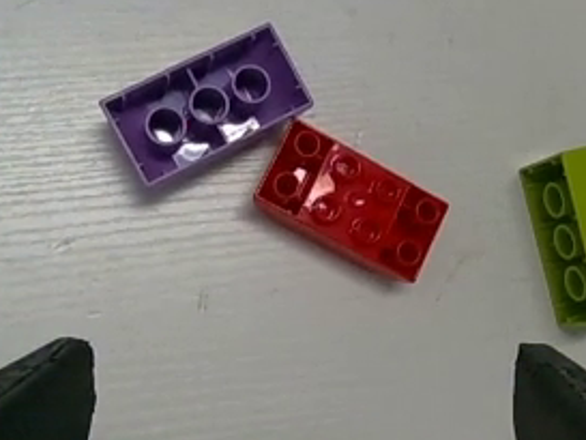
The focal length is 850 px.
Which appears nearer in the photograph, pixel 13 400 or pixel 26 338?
pixel 13 400

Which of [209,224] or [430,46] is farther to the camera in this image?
[430,46]

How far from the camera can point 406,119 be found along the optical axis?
12.60 inches

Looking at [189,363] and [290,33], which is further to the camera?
[290,33]

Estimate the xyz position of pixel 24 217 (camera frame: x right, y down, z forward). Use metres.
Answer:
(-0.089, 0.000, 0.283)

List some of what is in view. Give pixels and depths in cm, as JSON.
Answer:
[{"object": "red brick", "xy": [350, 198], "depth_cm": 28.9}, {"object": "purple brick", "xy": [211, 99], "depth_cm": 28.7}]

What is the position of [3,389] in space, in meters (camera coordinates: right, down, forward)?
(-0.040, 0.024, 0.117)

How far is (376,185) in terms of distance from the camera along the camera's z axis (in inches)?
11.42

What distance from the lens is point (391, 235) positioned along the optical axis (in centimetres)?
29.3

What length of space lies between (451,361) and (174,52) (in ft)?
0.494

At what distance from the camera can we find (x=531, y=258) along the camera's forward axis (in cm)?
32.4

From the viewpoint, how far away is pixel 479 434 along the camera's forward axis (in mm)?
309

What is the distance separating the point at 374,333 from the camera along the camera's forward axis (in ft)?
1.001

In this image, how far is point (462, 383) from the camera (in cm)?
31.0

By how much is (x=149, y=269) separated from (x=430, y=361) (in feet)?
0.353

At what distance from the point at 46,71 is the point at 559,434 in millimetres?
228

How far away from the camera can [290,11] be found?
31.5 cm

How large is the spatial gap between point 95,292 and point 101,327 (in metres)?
0.012
